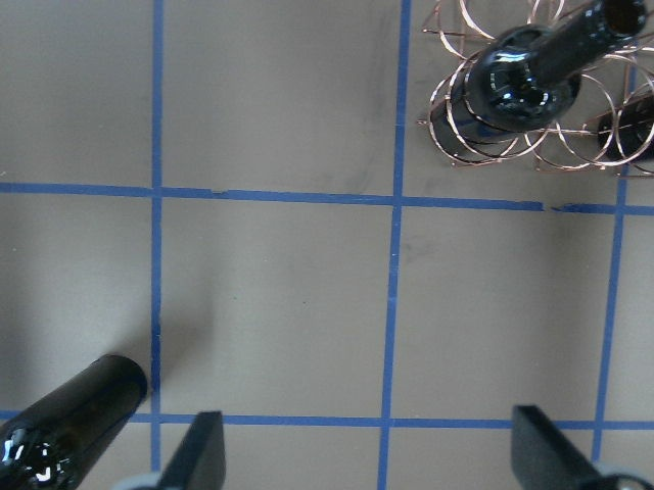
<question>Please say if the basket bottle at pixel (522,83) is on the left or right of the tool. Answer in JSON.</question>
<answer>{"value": "right"}</answer>
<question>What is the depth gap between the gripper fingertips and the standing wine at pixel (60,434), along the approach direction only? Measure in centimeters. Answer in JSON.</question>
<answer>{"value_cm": 17.5}</answer>
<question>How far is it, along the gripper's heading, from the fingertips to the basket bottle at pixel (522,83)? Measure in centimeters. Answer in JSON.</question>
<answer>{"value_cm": 15.7}</answer>
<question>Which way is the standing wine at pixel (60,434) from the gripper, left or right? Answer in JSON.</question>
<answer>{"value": "left"}</answer>
